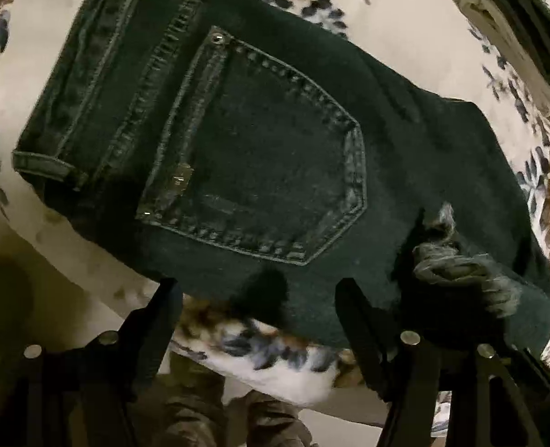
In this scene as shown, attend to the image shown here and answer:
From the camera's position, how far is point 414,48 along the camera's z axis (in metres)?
0.17

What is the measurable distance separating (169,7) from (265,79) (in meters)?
0.07

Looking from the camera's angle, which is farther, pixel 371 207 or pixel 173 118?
pixel 371 207

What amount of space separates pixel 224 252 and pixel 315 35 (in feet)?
0.47

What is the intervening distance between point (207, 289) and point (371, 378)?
0.11 meters

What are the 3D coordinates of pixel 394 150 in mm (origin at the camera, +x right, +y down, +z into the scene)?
(83, -49, 177)

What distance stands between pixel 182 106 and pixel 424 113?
0.562 feet

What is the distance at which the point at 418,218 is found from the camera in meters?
0.19

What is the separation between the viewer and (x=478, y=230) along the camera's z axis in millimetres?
197

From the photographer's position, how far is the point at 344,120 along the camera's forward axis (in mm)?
162

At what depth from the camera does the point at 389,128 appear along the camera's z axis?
0.17 metres

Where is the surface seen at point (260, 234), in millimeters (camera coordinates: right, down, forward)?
(-8, 6, 162)

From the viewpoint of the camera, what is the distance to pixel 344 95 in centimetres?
15.8

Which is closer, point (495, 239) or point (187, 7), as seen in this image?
point (187, 7)

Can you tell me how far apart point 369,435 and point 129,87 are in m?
1.00

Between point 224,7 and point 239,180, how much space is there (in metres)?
0.11

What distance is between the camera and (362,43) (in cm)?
16.3

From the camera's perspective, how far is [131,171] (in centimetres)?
13.3

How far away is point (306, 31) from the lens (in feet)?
0.46

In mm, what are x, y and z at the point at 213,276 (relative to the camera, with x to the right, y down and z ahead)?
(-36, 32, 162)

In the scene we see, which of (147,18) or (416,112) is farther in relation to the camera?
(416,112)
